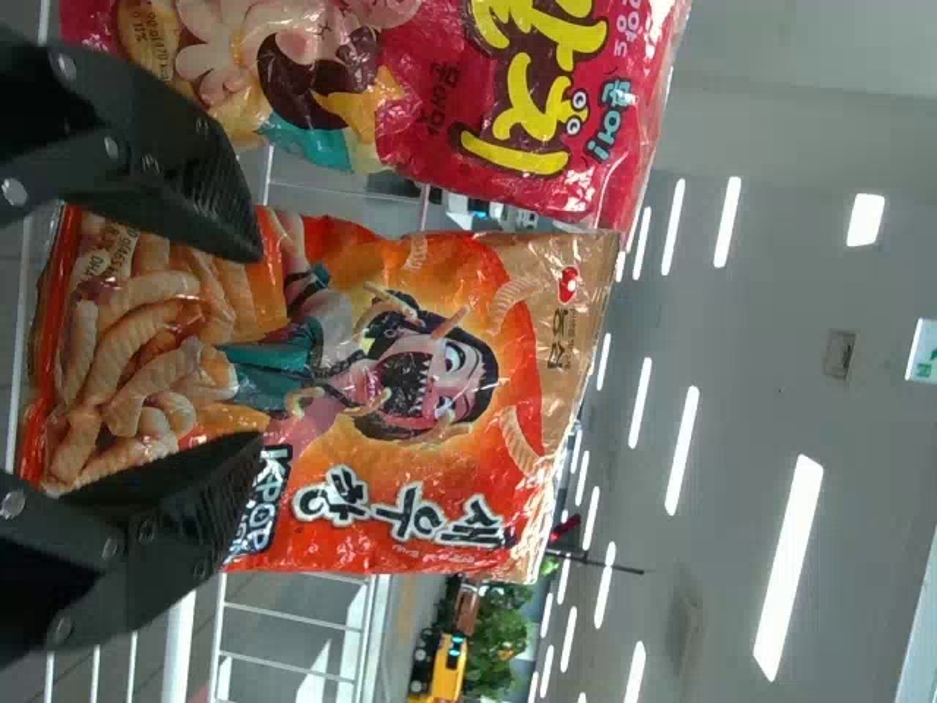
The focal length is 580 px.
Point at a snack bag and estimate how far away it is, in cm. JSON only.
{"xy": [407, 372], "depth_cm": 19.7}
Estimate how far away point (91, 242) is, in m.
0.168
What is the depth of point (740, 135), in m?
1.487
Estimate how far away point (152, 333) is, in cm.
17.4
